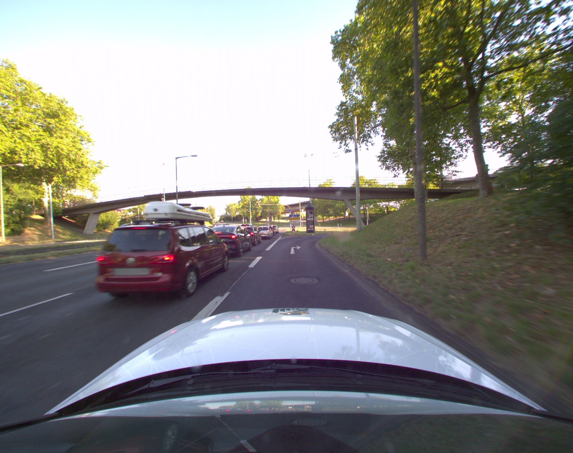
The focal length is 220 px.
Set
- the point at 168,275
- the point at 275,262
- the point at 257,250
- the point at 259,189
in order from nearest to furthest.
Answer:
the point at 168,275 < the point at 275,262 < the point at 257,250 < the point at 259,189

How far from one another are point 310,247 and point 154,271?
11.7m

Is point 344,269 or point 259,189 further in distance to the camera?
point 259,189

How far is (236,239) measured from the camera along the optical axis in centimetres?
1077

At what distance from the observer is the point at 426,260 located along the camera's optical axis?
6.54 metres

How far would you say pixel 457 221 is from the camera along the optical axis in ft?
28.6

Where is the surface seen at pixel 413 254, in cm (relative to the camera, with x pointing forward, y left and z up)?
(761, -434, -96)

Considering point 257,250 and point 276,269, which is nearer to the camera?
point 276,269

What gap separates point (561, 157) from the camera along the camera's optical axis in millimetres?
4950

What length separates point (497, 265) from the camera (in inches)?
194

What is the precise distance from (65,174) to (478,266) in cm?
5675

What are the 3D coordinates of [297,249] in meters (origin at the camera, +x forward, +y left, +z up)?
(13.96, -0.69, -1.40)

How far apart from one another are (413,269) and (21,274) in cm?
1192

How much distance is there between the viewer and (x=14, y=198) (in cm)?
3136

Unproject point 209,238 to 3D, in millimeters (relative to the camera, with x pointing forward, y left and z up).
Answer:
(6364, 2210, -347)

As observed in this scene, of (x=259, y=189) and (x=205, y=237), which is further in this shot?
(x=259, y=189)

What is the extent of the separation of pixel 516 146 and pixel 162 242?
6892mm

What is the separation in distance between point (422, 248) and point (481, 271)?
7.34ft

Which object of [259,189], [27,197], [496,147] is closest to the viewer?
[496,147]

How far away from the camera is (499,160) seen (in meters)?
4.54

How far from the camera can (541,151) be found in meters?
4.47

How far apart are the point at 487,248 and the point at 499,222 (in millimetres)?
1689

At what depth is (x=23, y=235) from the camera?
32.2m
